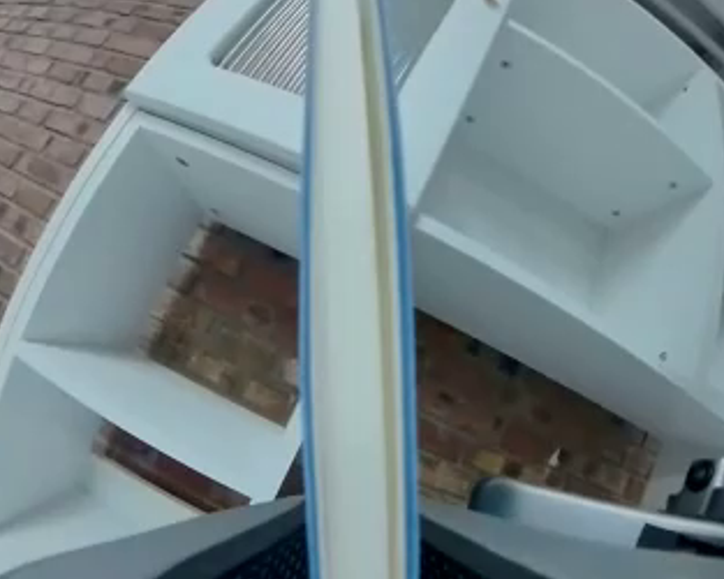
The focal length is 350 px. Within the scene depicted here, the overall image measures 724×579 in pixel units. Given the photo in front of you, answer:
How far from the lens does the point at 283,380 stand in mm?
546

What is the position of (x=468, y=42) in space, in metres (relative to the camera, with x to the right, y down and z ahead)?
(0.111, -0.261, 0.325)

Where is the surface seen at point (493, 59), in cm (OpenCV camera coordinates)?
(17.7, -31.4, 41.9)

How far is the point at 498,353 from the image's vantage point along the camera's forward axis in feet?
1.952

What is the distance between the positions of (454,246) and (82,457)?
55.9 centimetres

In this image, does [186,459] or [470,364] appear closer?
[186,459]

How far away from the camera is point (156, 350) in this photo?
527 mm

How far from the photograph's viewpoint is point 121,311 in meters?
0.386

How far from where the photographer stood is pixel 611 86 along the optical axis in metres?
0.372

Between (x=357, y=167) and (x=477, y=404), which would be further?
(x=477, y=404)

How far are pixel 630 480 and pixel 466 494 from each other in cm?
41.4

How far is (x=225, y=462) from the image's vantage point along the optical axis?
0.250m

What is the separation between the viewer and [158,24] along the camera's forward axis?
0.653 meters

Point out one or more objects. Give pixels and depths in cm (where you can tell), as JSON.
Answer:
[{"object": "book", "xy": [362, 316]}, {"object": "shelf", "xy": [604, 214], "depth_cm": 57.1}]

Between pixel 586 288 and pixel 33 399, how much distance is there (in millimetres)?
814

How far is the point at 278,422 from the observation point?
20.97 inches

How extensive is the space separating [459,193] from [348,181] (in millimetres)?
537

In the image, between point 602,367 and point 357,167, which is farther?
point 602,367
